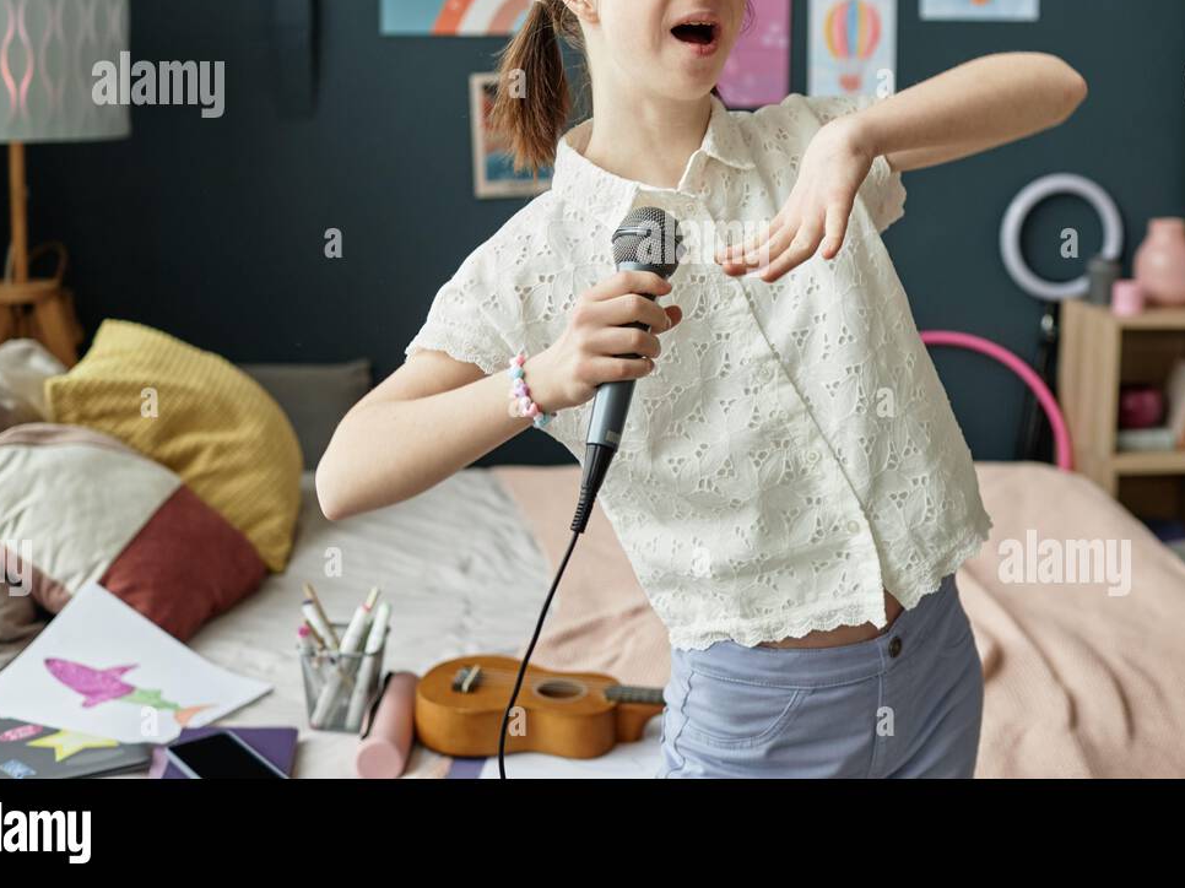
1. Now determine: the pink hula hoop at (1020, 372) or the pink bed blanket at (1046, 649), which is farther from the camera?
pink hula hoop
